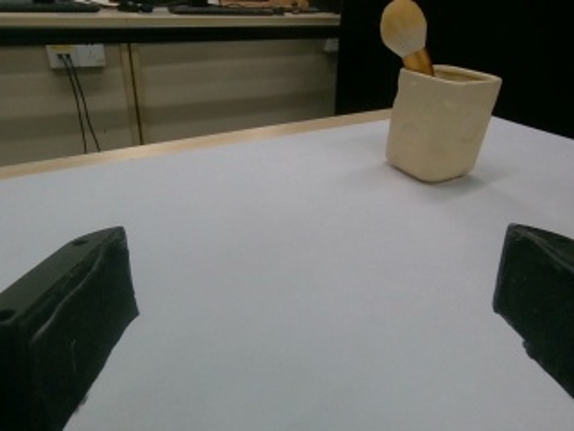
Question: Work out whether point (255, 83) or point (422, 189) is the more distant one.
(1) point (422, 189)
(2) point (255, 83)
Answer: (2) point (255, 83)

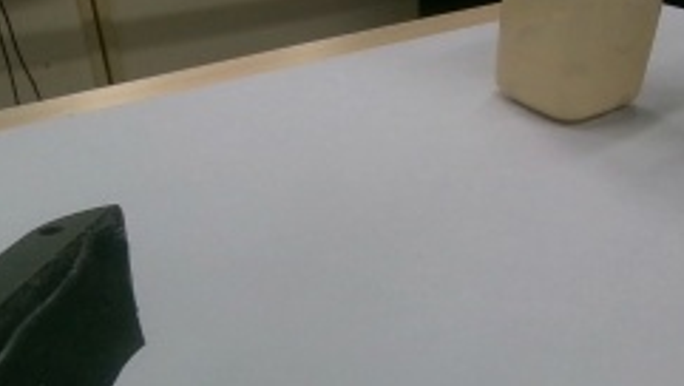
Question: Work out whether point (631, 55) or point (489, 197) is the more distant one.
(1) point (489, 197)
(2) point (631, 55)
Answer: (2) point (631, 55)

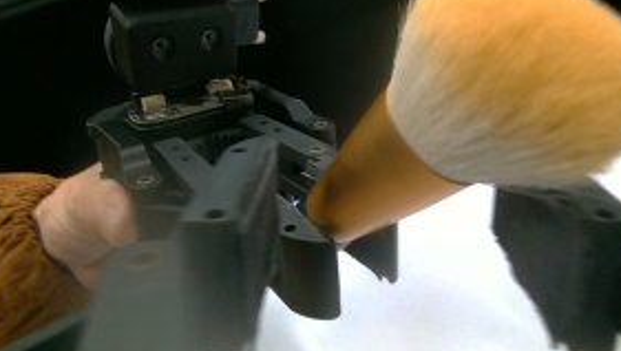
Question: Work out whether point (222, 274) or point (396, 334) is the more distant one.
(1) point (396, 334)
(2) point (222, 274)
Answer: (1) point (396, 334)

